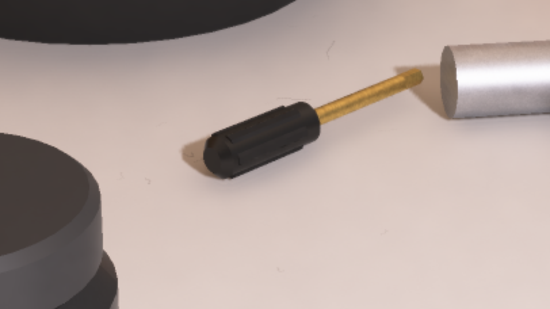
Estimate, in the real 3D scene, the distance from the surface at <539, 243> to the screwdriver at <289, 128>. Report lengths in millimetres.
around 99 millimeters
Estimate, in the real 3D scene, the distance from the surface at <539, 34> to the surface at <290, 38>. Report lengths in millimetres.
around 102 millimeters
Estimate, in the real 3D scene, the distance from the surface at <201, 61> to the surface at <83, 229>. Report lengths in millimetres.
around 369 millimeters
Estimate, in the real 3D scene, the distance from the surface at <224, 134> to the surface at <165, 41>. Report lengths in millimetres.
around 123 millimeters
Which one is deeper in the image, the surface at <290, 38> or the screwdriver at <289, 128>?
the surface at <290, 38>
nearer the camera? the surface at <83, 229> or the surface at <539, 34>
the surface at <83, 229>
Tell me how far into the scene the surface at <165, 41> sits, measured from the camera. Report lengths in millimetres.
around 692 millimeters
